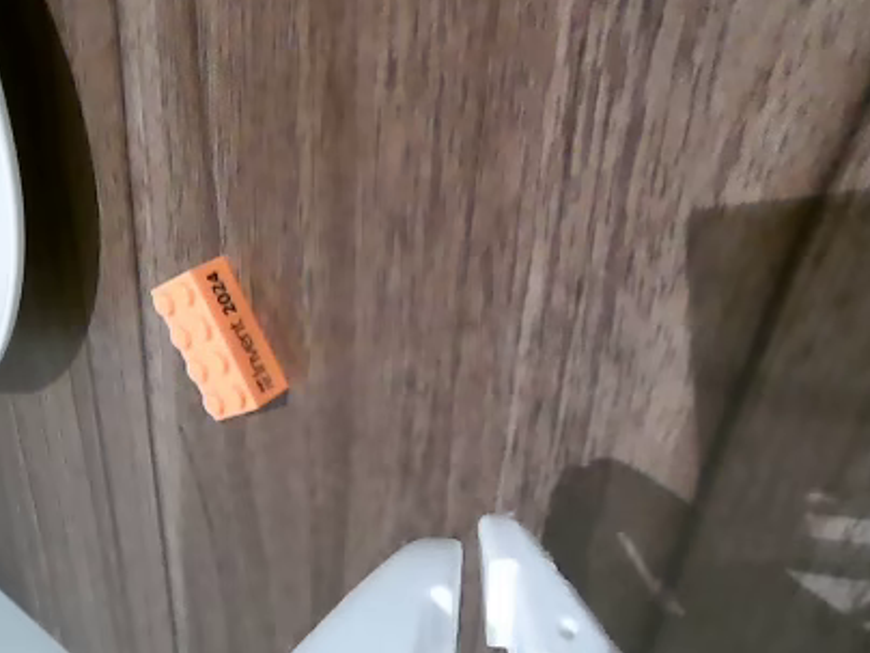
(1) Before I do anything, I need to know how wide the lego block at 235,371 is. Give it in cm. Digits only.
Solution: 1.9
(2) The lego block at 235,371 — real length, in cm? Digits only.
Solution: 3.5
